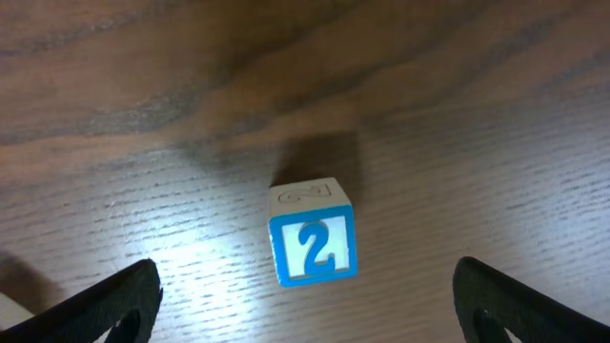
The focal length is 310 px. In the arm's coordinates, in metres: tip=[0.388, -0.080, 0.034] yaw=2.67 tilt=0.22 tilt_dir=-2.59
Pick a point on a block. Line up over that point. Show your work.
Block: pixel (312, 233)
Going straight down, the gripper lands at: (296, 257)
Error right in the picture ≈ 0.005 m
Error up in the picture ≈ 0.009 m
Picture right, in the arm's axes = (cos(yaw), sin(yaw)) = (cos(2.67), sin(2.67)) = (-0.891, 0.454)
Picture up, in the arm's axes = (-sin(yaw), cos(yaw)) = (-0.454, -0.891)
Move = error right * picture right + error up * picture up = 0.005 * (-0.891, 0.454) + 0.009 * (-0.454, -0.891) = (-0.009, -0.006) m
Goal = tip + move = (0.388, -0.080) + (-0.009, -0.006) = (0.379, -0.086) m
Distance to move = sqrt((-0.009)^2 + (-0.006)^2) = 0.011 m
Lined up to begin with (within 0.02 m)? 0.011 < 0.02, so yes
